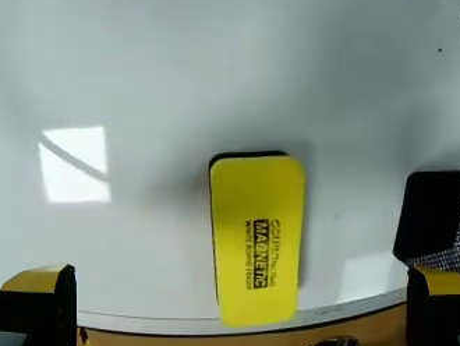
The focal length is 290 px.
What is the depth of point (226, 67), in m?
0.165
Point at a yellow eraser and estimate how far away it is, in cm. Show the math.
Position in the image: (257, 190)
Edge pixels: (214, 240), (300, 237)
Apparent size = sqrt((300 - 214)^2 + (240 - 237)^2) = 86 px
Physical size ≈ 4.8 cm
Distance from the camera = focal length * physical size / apparent size = 290 * 4.8 / 86 = 16.2 cm
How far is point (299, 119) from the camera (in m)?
0.175
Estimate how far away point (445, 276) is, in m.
0.074
